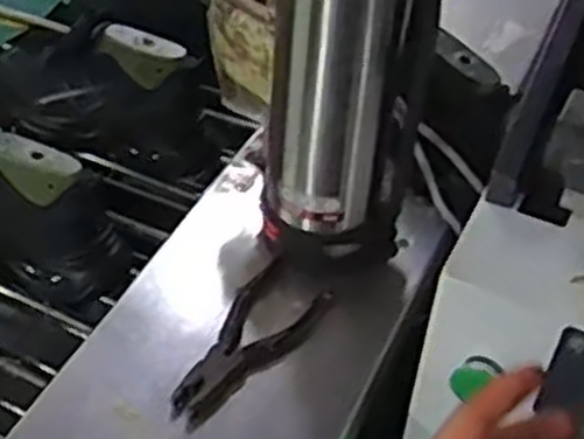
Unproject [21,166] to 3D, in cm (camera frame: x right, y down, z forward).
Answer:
(-24.8, -4.9, 83.0)

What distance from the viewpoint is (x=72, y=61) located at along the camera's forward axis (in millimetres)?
998

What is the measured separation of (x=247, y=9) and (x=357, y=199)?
0.659 feet

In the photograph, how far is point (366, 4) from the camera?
28.33 inches

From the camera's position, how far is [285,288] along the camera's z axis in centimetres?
90.0

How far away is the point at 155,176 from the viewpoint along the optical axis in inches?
41.58

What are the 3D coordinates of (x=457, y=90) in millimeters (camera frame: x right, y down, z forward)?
(151, -121, 887)

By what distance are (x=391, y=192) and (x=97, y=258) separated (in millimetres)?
290

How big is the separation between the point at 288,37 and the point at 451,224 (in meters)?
0.296

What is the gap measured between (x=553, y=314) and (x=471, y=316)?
0.202ft

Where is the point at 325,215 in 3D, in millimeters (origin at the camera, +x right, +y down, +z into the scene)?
(28, -4, 856)

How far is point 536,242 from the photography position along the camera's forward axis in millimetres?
753

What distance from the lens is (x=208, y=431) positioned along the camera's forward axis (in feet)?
2.486

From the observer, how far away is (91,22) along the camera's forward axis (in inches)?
39.41

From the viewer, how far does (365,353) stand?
896 millimetres

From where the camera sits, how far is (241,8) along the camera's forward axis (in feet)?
2.793
